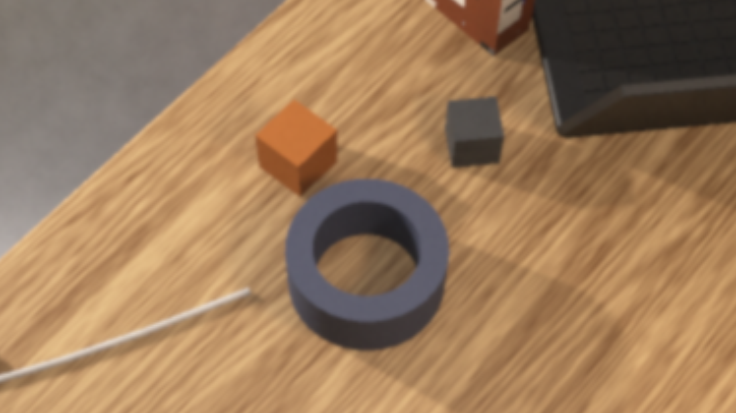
**Depth reading at the block @ 473,132 in metres?**
0.965 metres

**What's the z-distance of the point at 154,404 from the camera in metres?**
0.890 metres

**I'd like the distance from the camera to the point at 628,150. [metres]**
1.002 metres

**Determine whether the point at 422,225 is positioned at a distance of less than 0.4 metres from the camera. Answer yes or no.**
no

**How far is the point at 428,160 from where the picture was taken in metres?**
0.997 metres

**Estimate depth: the point at 601,0. [metres]**
1.061 metres

**How far off is the point at 323,244 from whoever took this picture in metres?**
0.942 metres

**From the viewpoint of this shot, is the point at 555,207 under 2 metres away? Answer yes or no.**
yes

